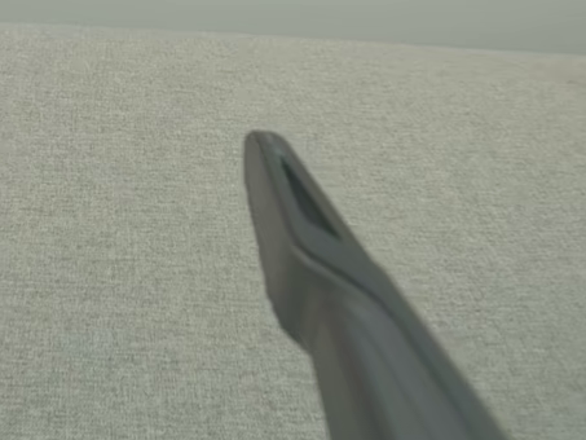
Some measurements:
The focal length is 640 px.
Question: Which one is farther, camera-wise: the spot at (151,215) or the spot at (518,113)?
Answer: It would be the spot at (518,113).

Question: Find which of the spot at (320,328) and the spot at (333,11) lies farther from the camera.
Answer: The spot at (333,11).

Question: From the camera, how far is the spot at (537,366) (millimeters)?
Answer: 292 mm from the camera.

Question: distance from camera to the spot at (362,299) (millimeters)?
Answer: It's 81 mm away.

Question: how far the spot at (313,267) from the spot at (320,328)
[millimeters]
Answer: That's roughly 7 mm.

